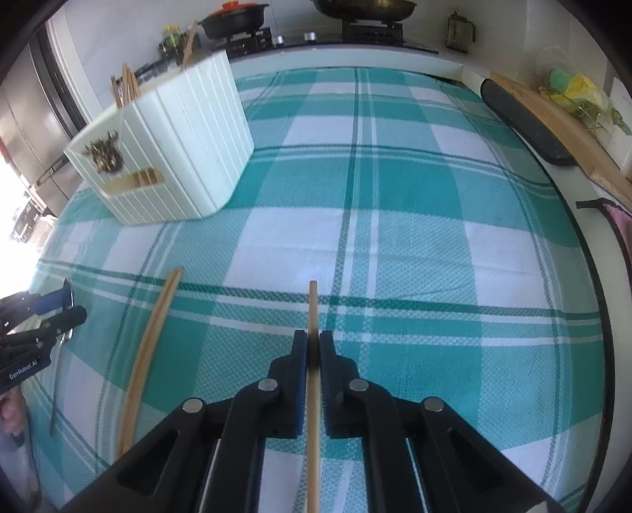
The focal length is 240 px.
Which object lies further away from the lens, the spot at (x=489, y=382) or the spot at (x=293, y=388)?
the spot at (x=489, y=382)
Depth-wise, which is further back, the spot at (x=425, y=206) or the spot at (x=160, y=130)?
the spot at (x=425, y=206)
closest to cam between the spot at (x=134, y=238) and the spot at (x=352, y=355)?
the spot at (x=352, y=355)
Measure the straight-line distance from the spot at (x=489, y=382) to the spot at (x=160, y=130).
~264mm
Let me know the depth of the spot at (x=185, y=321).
~153mm
